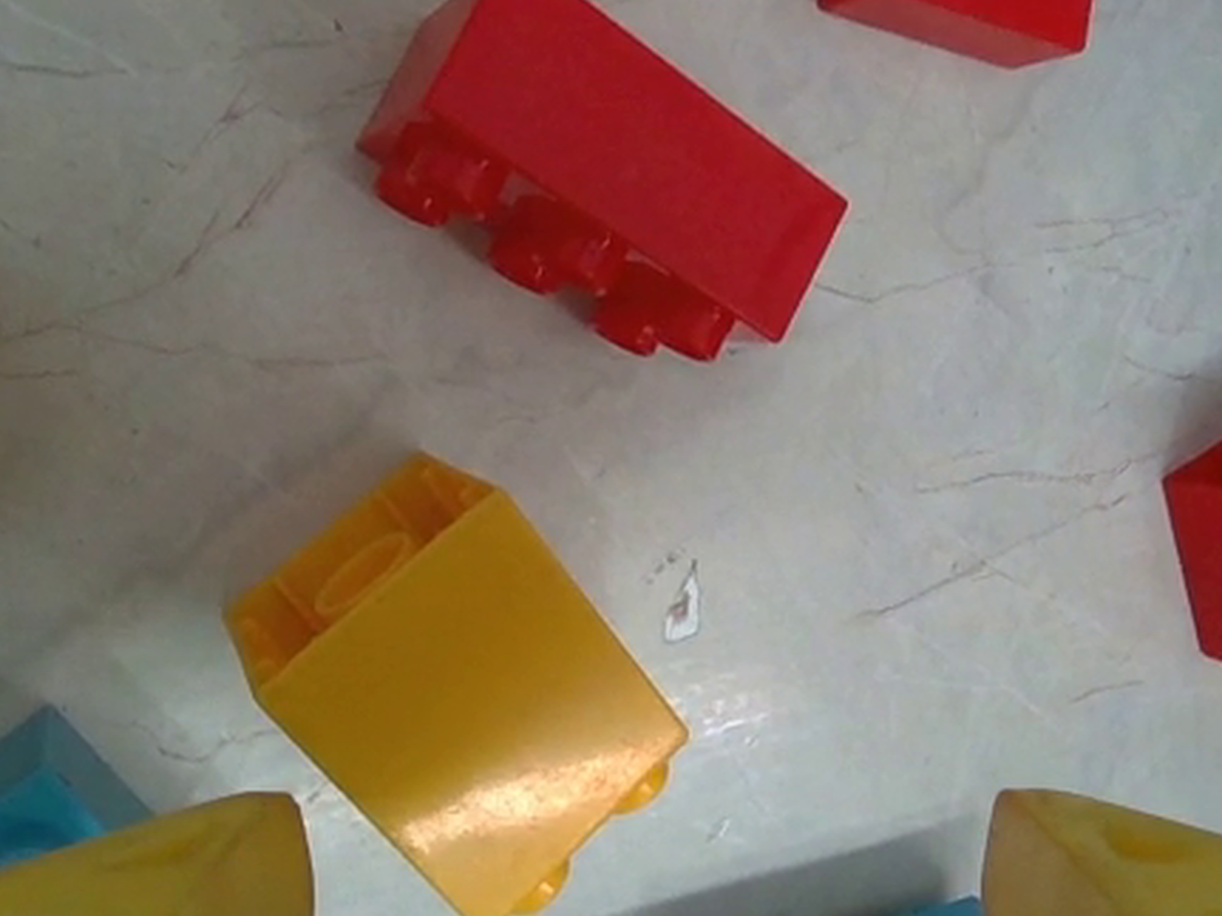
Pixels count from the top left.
Is the small blue brick located at [38, 795] the wrong answer to 'which is more to the right in this image, the small blue brick located at [38, 795] or the yellow brick located at [429, 653]?'

Yes

From the camera's view, which side of the yellow brick located at [429, 653] faces away from the small blue brick located at [38, 795], left or right, so a sideways reach there won't hit the small blue brick located at [38, 795]?

Right

